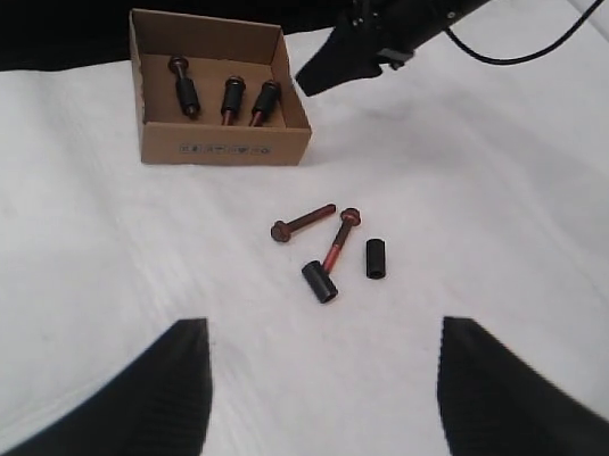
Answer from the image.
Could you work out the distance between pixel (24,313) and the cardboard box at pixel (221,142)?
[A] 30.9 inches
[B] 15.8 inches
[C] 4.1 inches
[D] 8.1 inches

D

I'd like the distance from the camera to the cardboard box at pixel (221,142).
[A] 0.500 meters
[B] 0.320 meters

A

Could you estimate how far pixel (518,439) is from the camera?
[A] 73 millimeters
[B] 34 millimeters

A

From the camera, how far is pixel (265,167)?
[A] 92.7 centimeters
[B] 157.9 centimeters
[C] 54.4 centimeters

C

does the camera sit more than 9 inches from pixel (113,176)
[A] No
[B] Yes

B

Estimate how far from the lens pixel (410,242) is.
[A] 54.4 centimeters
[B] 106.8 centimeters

A

